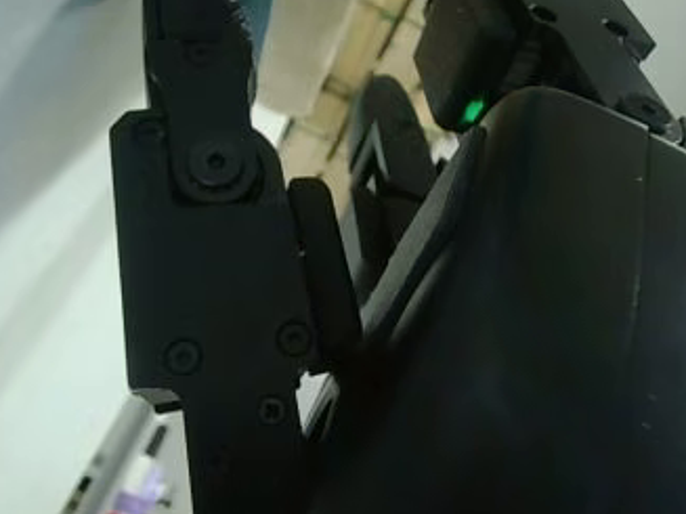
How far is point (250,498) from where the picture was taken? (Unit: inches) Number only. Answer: 2.8
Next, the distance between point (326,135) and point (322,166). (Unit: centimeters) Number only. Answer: 19.5
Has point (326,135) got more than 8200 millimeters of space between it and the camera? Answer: no
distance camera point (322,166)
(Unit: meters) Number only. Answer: 3.577
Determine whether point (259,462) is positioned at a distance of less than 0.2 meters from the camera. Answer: yes
